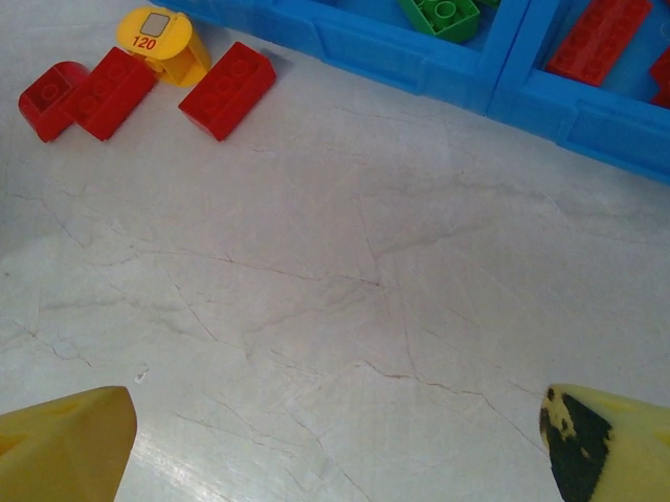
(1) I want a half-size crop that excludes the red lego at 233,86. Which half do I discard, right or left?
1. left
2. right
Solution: 1
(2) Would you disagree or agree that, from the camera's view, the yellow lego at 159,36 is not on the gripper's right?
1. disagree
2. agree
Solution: 2
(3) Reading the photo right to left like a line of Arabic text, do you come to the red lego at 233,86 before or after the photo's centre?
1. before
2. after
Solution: 2
